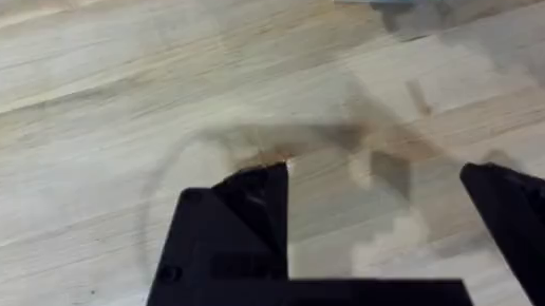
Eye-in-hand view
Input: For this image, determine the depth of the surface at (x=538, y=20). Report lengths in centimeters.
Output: 44.1 centimeters
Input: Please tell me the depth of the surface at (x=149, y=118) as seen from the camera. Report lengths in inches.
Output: 17.0 inches
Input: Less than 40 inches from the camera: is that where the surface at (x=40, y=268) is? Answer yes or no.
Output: yes
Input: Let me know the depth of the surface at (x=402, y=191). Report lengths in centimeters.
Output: 43.3 centimeters
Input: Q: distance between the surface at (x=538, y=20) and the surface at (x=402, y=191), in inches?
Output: 10.3 inches
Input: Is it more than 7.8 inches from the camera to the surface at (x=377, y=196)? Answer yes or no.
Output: yes
